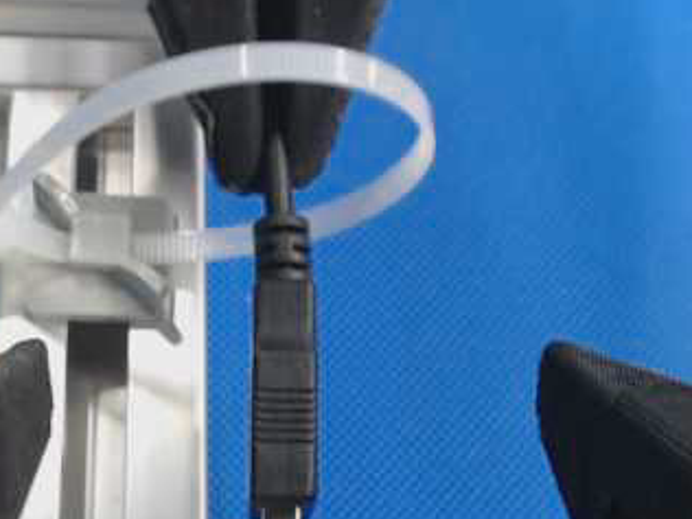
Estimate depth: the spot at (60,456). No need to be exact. 19 cm
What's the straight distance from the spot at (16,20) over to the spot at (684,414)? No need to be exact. 14 cm
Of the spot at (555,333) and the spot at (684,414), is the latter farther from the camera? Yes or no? no
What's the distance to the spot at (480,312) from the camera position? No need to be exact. 24 cm
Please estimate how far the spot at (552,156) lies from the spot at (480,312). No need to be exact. 4 cm
